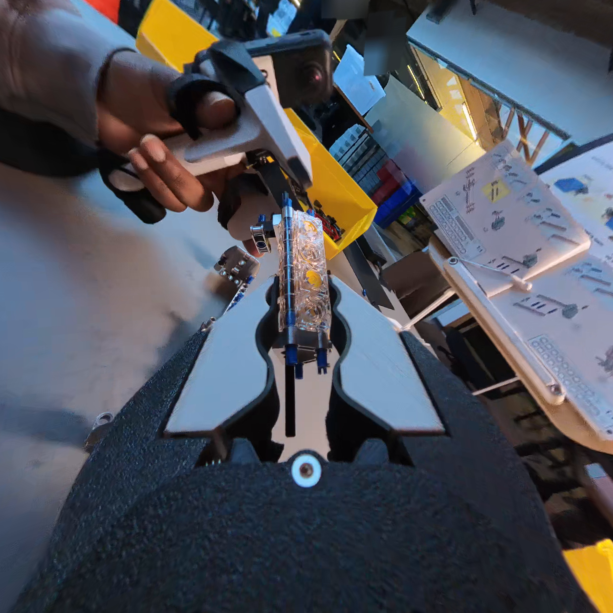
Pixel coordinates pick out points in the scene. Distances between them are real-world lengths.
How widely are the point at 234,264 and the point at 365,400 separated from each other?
22.4 cm

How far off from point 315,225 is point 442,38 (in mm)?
6339

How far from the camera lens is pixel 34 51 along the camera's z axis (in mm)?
162

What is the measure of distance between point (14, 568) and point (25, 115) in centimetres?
27.5

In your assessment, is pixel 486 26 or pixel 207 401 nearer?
pixel 207 401

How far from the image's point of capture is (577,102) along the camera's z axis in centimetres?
298.8

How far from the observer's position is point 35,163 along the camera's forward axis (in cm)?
19.3

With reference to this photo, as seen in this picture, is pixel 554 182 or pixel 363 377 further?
pixel 554 182

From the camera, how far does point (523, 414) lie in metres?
3.798

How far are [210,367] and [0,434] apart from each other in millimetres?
118

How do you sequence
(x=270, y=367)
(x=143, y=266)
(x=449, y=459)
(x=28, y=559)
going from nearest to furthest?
1. (x=449, y=459)
2. (x=270, y=367)
3. (x=28, y=559)
4. (x=143, y=266)

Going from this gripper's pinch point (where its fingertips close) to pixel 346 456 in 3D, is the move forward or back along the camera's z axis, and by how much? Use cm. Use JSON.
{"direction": "forward", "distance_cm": 6.5}

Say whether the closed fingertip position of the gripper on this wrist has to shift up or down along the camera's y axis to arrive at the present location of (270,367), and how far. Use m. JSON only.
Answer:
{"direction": "down", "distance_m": 0.033}

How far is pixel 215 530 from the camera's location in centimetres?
4.4

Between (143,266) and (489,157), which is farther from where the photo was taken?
(489,157)

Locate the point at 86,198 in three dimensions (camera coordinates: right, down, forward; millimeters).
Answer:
(-184, -91, 216)

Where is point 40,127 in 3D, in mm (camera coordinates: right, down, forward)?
(-208, -140, 201)

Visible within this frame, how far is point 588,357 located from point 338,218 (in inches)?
20.62

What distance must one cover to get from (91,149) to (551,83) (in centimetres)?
508.2

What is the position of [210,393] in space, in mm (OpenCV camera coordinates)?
(-27, 24, 72)

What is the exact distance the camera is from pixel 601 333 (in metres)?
0.291

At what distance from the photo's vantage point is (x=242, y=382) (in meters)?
0.075

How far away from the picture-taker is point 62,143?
8.30 inches

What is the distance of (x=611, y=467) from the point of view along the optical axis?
5.203ft

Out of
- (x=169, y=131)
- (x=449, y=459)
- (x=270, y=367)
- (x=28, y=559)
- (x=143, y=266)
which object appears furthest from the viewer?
(x=143, y=266)

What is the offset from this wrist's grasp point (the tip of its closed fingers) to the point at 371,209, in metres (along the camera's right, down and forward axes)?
(0.158, -0.222, 0.474)

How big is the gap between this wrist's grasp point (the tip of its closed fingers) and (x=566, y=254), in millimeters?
368
